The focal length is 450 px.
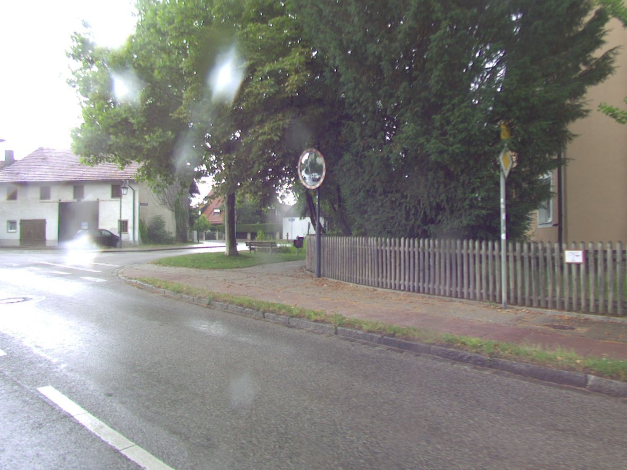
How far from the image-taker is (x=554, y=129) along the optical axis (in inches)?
326

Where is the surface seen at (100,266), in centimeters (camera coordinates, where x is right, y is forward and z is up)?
(-846, 1754, -121)

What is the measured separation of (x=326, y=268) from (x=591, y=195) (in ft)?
22.9

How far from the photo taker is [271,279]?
37.4ft

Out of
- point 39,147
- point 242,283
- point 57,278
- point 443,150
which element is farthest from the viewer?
point 39,147

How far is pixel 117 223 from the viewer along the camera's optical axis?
115 feet

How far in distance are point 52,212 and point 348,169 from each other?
34.4 metres

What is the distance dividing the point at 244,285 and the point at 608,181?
30.8 feet

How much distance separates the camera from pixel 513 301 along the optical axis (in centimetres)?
731

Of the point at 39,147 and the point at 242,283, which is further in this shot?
the point at 39,147

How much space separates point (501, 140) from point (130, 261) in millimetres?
17372

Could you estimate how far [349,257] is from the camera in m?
9.92

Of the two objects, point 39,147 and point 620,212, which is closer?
point 620,212

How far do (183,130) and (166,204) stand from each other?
23643 millimetres

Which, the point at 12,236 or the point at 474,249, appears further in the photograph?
the point at 12,236

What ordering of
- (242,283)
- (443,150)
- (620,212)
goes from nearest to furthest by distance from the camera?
(443,150) → (242,283) → (620,212)

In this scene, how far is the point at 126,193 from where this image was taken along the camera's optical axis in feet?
99.4

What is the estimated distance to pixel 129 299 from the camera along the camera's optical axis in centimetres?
916

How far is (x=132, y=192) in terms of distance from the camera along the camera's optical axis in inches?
1373

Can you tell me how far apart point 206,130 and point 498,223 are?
9.23 metres

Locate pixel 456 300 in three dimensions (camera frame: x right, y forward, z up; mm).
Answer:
(2437, 7791, -1076)

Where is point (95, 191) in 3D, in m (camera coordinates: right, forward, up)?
(-17.62, 35.39, 3.43)

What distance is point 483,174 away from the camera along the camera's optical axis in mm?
7421
